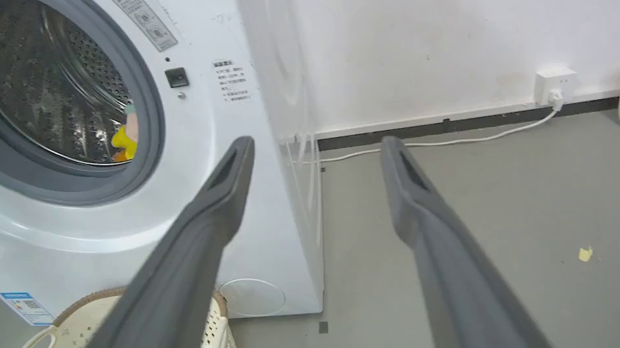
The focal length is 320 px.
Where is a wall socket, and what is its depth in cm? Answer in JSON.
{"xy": [557, 77], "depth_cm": 86.1}
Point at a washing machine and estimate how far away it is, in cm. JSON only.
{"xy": [88, 6], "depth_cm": 33.0}
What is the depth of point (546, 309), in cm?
51.7
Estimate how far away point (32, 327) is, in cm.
65.8
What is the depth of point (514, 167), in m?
0.807
